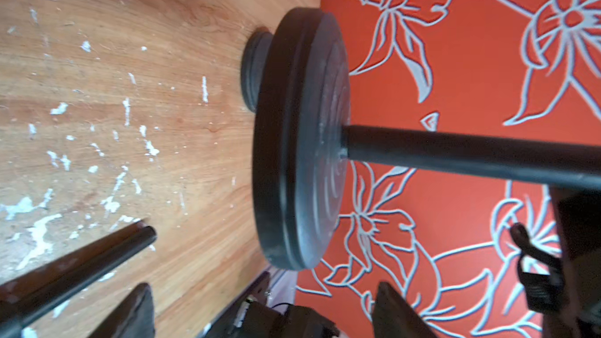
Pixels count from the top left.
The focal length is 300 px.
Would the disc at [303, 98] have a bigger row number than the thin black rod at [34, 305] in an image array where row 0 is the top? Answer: no
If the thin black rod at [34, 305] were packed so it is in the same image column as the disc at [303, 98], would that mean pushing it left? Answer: no
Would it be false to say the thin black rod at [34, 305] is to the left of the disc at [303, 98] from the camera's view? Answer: no
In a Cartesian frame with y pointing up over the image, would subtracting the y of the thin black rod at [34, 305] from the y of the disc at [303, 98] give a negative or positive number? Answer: positive
